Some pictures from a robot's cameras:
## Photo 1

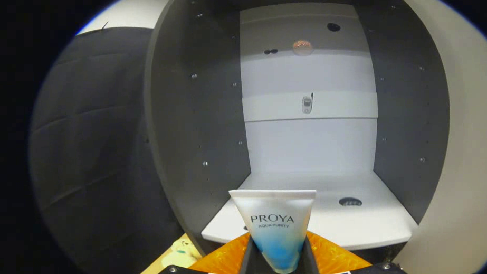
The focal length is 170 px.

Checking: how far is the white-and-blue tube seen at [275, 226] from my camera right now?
96 mm.
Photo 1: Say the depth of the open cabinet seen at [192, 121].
257 mm.
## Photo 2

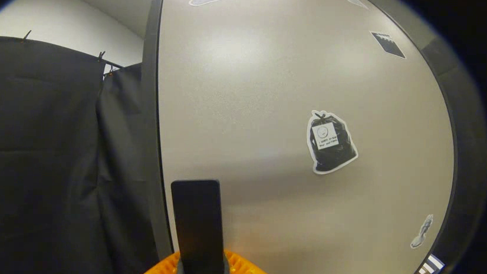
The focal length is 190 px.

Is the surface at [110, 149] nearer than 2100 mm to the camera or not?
Yep.
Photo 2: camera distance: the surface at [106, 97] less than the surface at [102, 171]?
Nope.
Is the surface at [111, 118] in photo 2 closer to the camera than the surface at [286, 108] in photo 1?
Nope.
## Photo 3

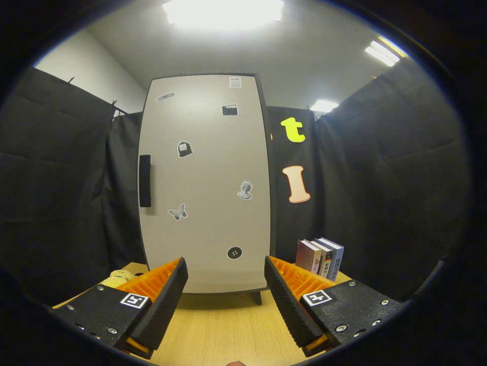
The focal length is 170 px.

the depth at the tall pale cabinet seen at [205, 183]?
393 mm.
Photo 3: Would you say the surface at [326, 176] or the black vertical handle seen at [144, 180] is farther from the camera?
The surface at [326, 176].
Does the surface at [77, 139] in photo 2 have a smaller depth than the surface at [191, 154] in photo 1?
Nope.
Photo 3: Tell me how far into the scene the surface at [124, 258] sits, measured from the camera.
901 mm.
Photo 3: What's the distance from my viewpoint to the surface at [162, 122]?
387 mm.
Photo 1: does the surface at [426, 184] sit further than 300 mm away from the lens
Nope.
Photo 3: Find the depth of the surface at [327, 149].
1093 mm.
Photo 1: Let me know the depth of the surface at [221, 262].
80 mm.
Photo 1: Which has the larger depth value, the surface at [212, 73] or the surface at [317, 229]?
The surface at [212, 73].
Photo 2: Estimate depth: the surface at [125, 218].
746 mm.
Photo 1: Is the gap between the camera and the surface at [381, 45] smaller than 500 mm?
Yep.
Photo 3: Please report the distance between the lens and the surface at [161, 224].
369 mm.
